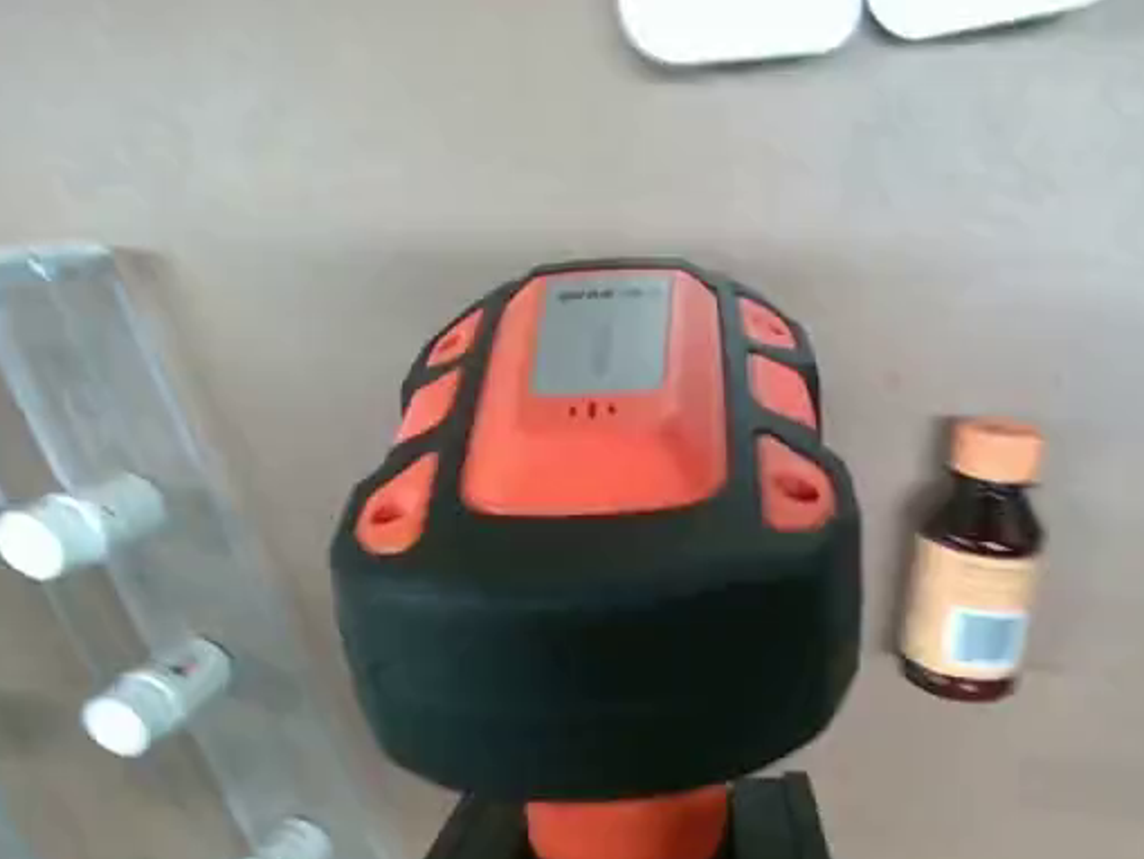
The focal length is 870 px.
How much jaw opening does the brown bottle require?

Something like 44 mm.

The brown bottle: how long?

I'd put the brown bottle at 100 mm.

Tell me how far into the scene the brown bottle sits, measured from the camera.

I'd say 298 mm.

